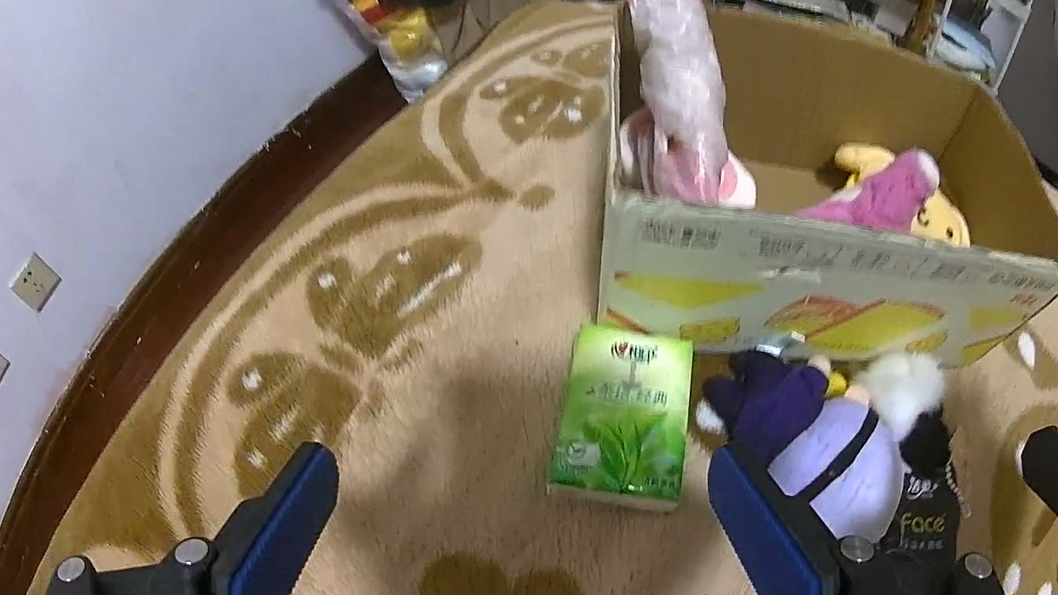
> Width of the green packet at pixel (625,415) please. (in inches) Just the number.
2.0
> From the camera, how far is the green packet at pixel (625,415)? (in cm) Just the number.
19.1
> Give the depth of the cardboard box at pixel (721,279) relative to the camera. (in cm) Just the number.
17.0
